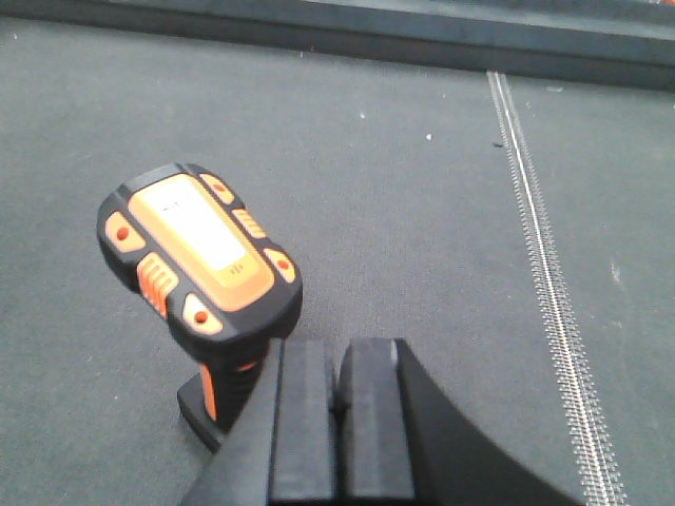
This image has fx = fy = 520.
- Tell me whether the scanner gun at (199, 254) is closer to the camera than the point at (311, 291).
- yes
- Along the viewing direction, how far away is the point at (276, 297)? Answer in inches.
- 9.9 in
- which is nearer, the point at (410, 260) or the point at (534, 465)
- the point at (534, 465)
- The point at (87, 348) and the point at (647, 217): which one is nearer to the camera?
- the point at (87, 348)
